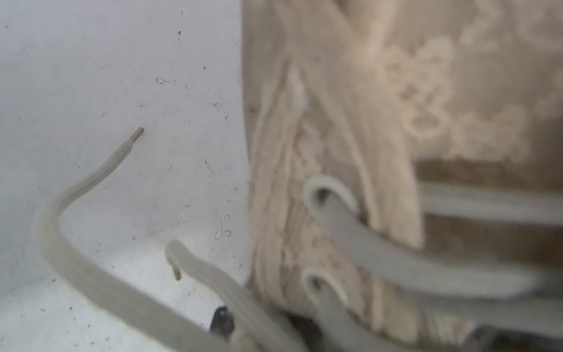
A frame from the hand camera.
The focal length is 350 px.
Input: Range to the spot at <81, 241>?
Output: About 15.5 cm.
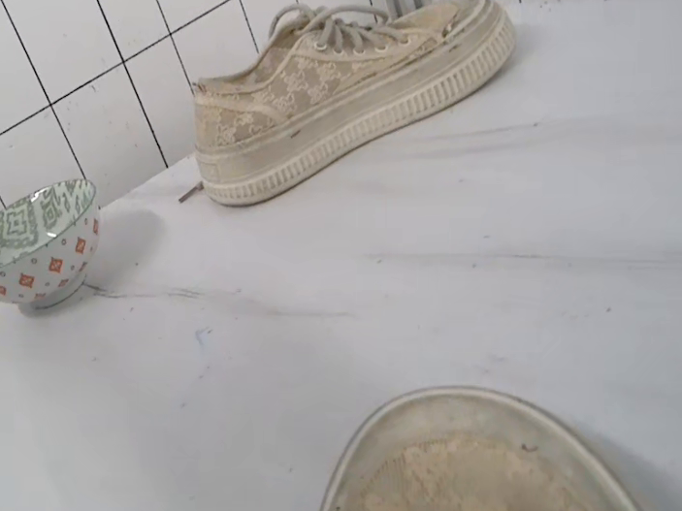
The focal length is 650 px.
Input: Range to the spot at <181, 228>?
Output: About 47.6 cm.
